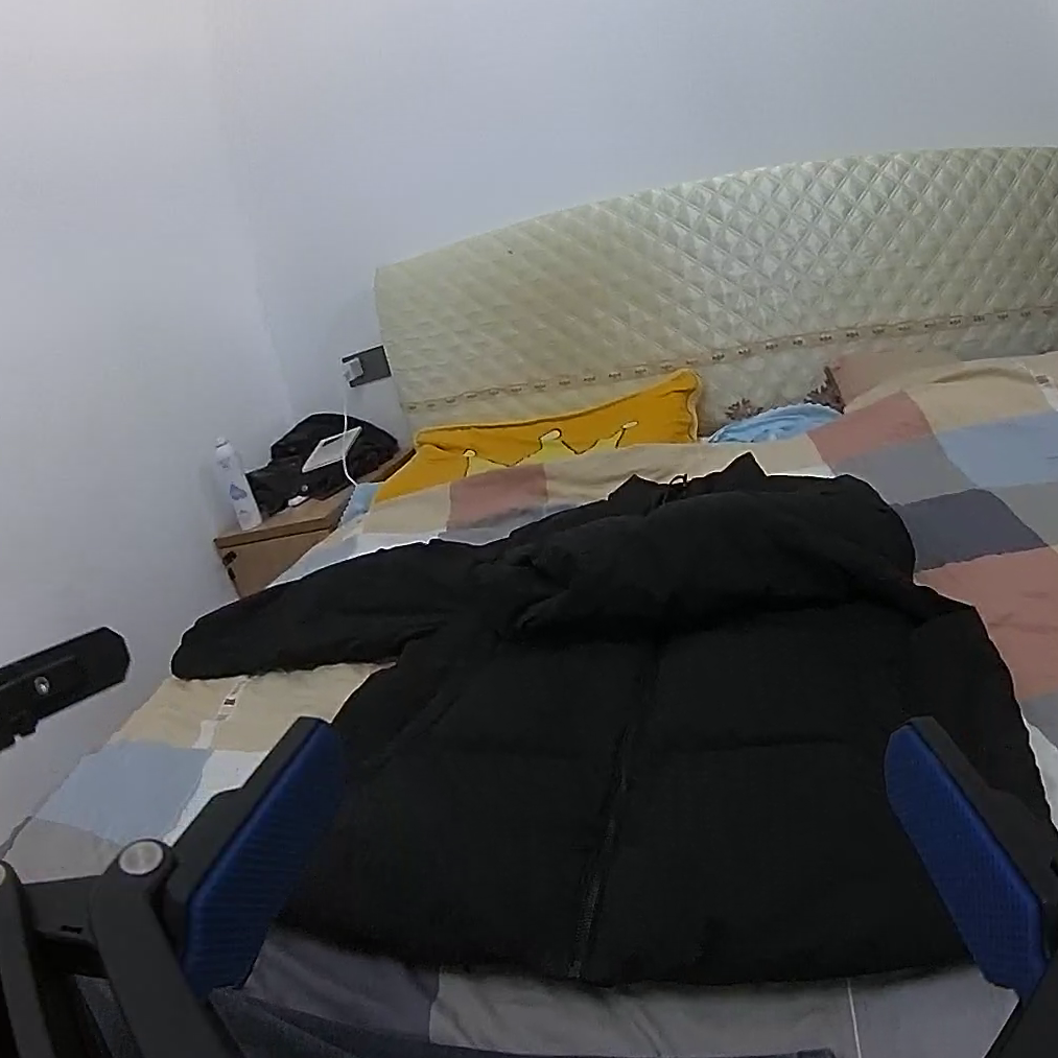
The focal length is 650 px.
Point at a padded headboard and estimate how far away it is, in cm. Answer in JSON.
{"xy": [762, 274], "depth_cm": 117.9}
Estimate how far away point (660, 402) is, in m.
1.189
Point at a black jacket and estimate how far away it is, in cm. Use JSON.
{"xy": [617, 750], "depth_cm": 44.7}
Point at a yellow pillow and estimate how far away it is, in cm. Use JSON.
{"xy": [663, 410], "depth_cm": 117.3}
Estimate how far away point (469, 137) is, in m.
1.249
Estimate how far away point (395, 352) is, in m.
1.413
